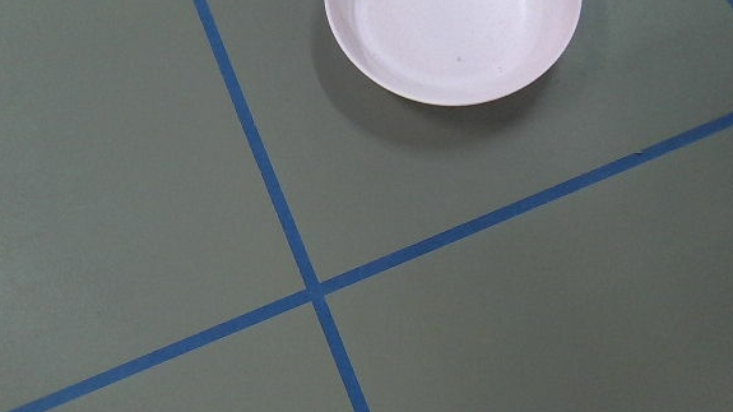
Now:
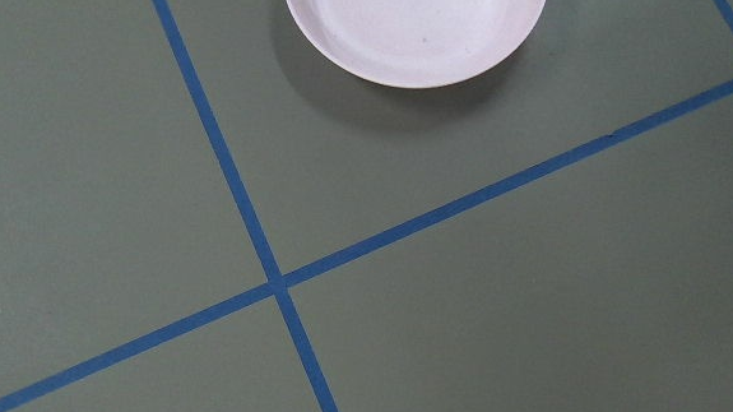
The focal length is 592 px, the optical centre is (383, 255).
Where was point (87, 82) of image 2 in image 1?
[138, 95]
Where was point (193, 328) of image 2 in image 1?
[233, 331]
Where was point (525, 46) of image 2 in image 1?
[557, 66]
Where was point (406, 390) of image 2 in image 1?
[436, 397]
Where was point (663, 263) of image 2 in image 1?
[690, 279]
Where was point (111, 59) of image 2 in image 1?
[161, 74]
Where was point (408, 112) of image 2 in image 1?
[442, 129]
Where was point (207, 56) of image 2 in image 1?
[251, 73]
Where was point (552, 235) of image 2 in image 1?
[581, 249]
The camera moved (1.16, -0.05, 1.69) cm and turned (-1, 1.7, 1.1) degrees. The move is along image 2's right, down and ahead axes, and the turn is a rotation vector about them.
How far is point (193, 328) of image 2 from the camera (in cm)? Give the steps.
Match in image 1: (233, 331)
Lens distortion: small
With the camera's turn undone = (233, 331) rotated by (1, -1.7, -1.1) degrees = (216, 324)
Parallax in x = 216 − 193 = 23 px
Pixels from centre = 216 − 383 = -167 px
Depth = (focal length × move right − pixels from centre × move ahead) ÷ parallax = (592 × 1.16 − (-167) × 1.69) ÷ 23 = (686.72 − (-282.23)) ÷ 23 = 968.95 ÷ 23 = 42.1 cm
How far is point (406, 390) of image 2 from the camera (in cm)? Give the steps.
Match in image 1: (436, 397)
Lens distortion: small
With the camera's turn undone = (436, 397) rotated by (1, -1.7, -1.1) degrees = (421, 385)
Parallax in x = 421 − 406 = 15 px
Pixels from centre = 421 − 383 = 38 px
Depth = (focal length × move right − pixels from centre × move ahead) ÷ parallax = (592 × 1.16 − 38 × 1.69) ÷ 15 = (686.72 − 64.22) ÷ 15 = 622.5 ÷ 15 = 41.5 cm
